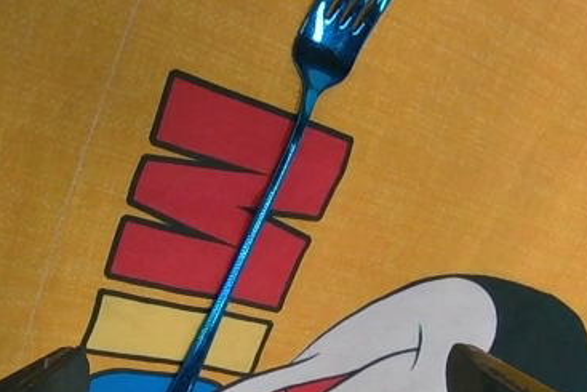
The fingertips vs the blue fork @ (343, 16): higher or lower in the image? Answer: The fingertips are lower in the image.
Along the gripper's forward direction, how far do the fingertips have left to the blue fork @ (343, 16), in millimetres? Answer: Roughly 120 millimetres ahead of the tips.
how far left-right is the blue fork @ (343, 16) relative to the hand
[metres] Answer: It's 0.025 metres right.
